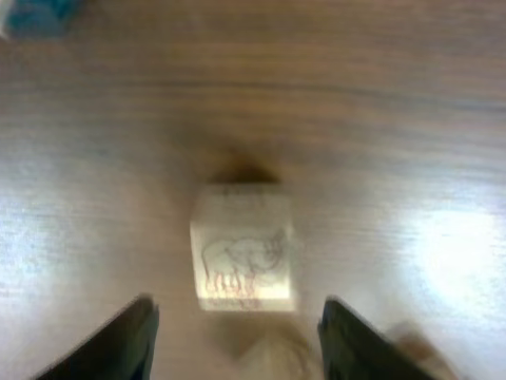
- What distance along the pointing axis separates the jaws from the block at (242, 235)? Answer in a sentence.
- Along where the gripper points, the separation between its tips and the block at (242, 235) is 2.1 cm.
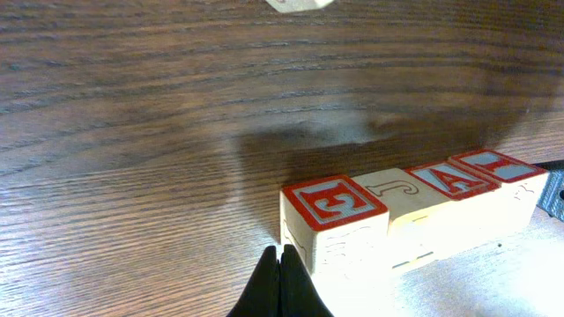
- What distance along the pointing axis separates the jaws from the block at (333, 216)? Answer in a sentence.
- Along where the gripper points, the separation between its tips and the block at (333, 216) is 0.7 cm.
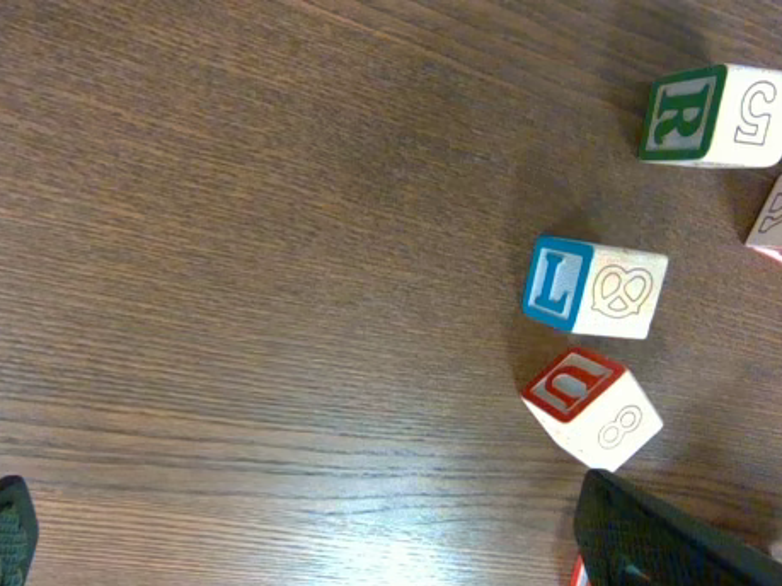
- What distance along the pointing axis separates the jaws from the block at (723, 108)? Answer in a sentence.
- Along where the gripper points, the separation between its tips and the block at (723, 108) is 11.5 cm.
